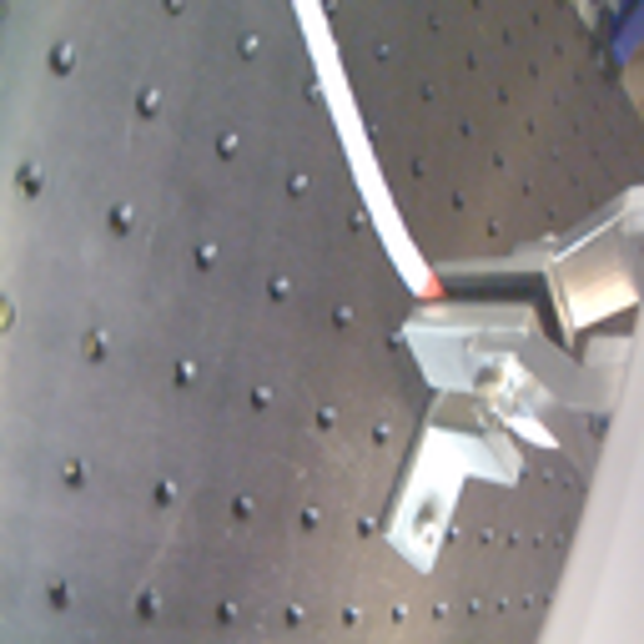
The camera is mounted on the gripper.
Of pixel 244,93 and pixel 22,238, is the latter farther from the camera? no
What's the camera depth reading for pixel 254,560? around 15.4 centimetres
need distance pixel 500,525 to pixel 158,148 around 18.9 centimetres
